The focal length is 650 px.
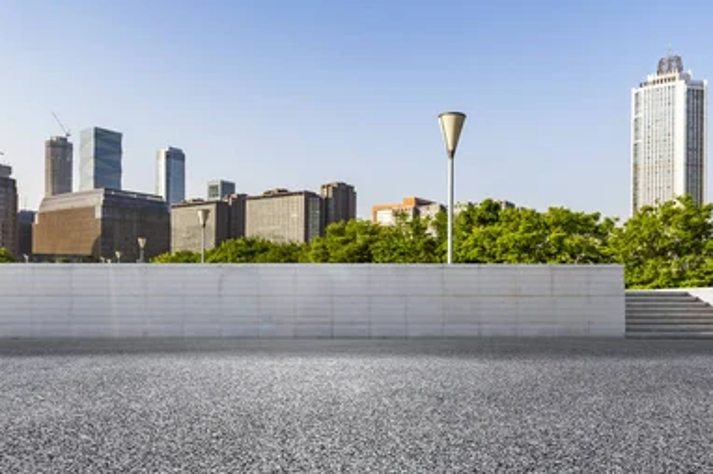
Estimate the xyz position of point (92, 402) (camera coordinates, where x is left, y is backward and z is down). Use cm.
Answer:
(247, -602, 155)

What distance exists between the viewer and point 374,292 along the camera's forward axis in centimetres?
1438

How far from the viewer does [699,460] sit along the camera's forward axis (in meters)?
3.97

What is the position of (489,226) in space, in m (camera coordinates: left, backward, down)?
(-8.17, -39.46, -0.58)

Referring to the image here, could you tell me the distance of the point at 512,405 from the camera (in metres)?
5.77

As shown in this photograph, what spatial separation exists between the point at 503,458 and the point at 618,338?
11183 millimetres

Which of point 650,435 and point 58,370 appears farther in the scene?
point 58,370

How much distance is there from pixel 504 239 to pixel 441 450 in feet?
107

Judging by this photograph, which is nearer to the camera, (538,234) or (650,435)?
(650,435)

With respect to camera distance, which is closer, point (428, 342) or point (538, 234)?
point (428, 342)

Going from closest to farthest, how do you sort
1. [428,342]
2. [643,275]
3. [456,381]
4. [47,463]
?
[47,463] < [456,381] < [428,342] < [643,275]

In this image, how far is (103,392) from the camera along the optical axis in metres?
6.55

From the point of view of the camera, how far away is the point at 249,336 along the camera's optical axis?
1428 centimetres

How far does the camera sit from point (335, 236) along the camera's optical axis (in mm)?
54313

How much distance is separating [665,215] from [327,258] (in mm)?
29880

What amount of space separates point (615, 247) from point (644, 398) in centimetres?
2729

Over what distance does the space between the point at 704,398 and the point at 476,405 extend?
7.75 ft

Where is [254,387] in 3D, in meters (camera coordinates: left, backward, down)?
(1.09, -6.87, 1.62)

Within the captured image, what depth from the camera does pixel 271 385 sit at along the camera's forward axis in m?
7.01

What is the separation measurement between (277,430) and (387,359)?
494 cm

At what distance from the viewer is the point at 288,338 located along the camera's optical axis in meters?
14.1

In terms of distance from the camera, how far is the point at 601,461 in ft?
12.8

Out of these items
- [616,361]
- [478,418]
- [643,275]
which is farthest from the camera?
[643,275]
